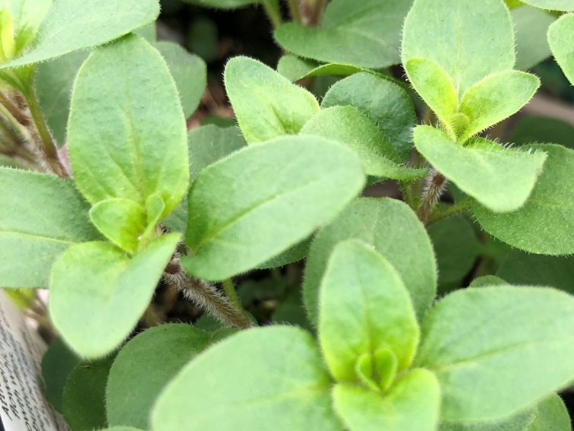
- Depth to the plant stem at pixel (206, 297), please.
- 171 millimetres.
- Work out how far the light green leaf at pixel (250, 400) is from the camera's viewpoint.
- 134 millimetres.
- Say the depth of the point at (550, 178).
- 171 millimetres.
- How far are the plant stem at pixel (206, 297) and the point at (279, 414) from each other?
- 40 millimetres.
